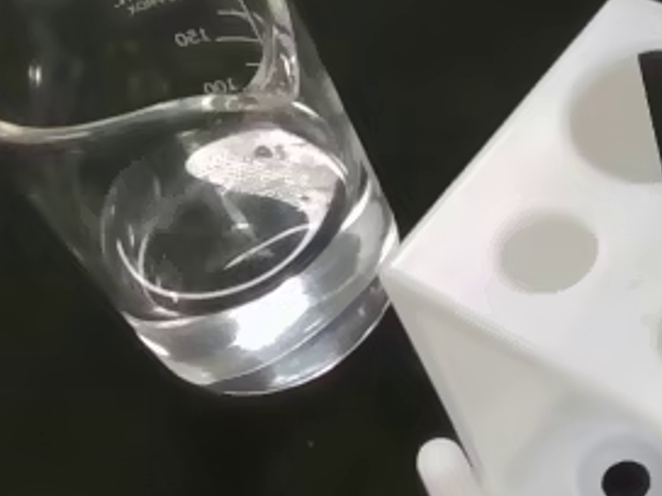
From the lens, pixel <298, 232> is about 0.308m away.
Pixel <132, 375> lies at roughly 0.356m from the camera.
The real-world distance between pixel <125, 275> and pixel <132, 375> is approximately 0.050m.
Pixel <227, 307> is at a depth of 0.313m.
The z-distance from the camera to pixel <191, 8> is 0.325m.
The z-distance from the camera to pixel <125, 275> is 0.312m.
